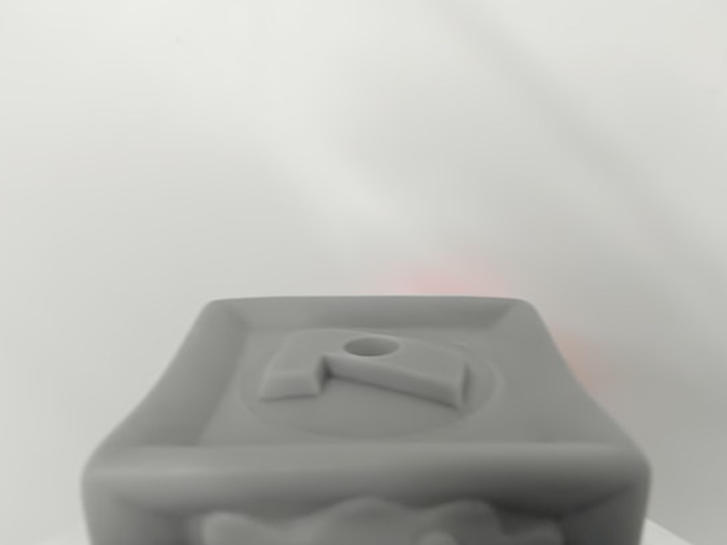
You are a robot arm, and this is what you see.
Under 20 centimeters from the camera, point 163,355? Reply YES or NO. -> NO
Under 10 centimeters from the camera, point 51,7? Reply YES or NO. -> NO
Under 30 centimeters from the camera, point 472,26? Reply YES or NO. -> YES
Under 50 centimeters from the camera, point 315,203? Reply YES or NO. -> YES
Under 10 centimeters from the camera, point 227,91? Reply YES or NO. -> NO
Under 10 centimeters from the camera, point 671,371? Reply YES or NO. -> NO
